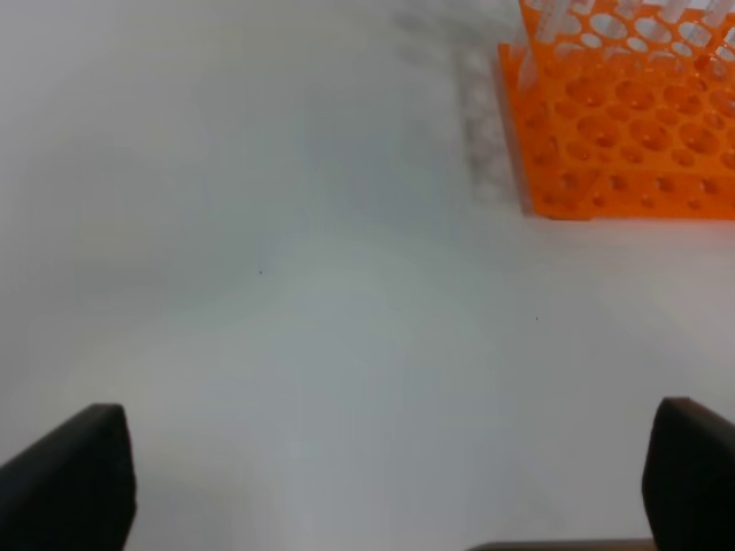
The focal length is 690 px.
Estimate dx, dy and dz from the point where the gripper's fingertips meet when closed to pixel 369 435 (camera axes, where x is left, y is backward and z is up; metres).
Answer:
(0.006, -0.259, -0.056)

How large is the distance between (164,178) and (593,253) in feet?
0.949

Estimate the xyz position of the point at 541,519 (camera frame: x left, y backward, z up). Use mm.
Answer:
(-90, -377, -129)

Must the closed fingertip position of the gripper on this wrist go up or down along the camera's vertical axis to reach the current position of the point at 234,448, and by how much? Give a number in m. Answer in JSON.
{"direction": "down", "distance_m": 0.058}

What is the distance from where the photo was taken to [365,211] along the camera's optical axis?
1.515 feet

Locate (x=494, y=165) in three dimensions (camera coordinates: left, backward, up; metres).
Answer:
(-0.087, -0.505, 0.082)

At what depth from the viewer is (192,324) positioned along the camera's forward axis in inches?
15.63

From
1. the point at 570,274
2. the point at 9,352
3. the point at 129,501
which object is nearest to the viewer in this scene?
the point at 129,501

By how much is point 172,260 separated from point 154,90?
13.9cm

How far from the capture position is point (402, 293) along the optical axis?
43.5cm

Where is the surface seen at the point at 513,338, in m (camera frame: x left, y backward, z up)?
(-0.087, -0.433, -0.037)

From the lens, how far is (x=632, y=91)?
50.2cm

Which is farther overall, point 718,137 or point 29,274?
point 718,137

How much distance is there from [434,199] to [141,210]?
0.191 meters

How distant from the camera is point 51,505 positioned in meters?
0.090

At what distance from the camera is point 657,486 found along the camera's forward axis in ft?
0.338

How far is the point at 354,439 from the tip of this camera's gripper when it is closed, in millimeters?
263

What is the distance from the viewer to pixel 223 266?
1.379 feet

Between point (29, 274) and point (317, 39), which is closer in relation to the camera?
point (29, 274)

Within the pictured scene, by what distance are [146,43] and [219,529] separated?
1.132 ft

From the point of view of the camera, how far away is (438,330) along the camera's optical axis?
1.396 ft

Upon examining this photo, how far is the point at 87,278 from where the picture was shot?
0.400m

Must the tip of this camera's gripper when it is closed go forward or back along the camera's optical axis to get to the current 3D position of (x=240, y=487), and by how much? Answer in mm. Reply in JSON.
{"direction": "forward", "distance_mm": 232}

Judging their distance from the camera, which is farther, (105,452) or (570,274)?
(570,274)

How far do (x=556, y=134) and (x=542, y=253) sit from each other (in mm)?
79

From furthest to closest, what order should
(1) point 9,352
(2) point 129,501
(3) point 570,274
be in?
1. (3) point 570,274
2. (1) point 9,352
3. (2) point 129,501

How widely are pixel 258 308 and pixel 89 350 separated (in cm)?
9.4
